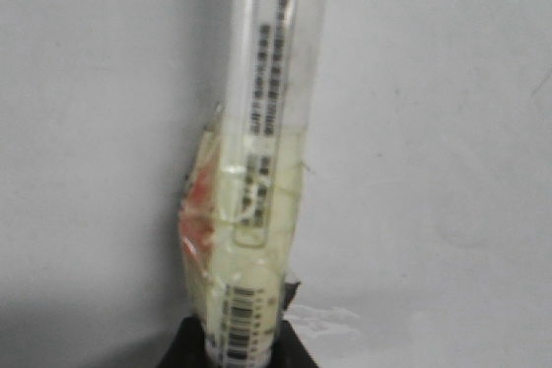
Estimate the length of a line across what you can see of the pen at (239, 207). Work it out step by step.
Actual size ≈ 2.5 cm
Endpoints: (180, 200), (296, 215)
Apparent size = sqrt((296 - 180)^2 + (215 - 200)^2) = 117 px
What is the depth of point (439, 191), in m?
0.126
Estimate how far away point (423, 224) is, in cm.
12.9
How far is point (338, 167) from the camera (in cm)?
11.9
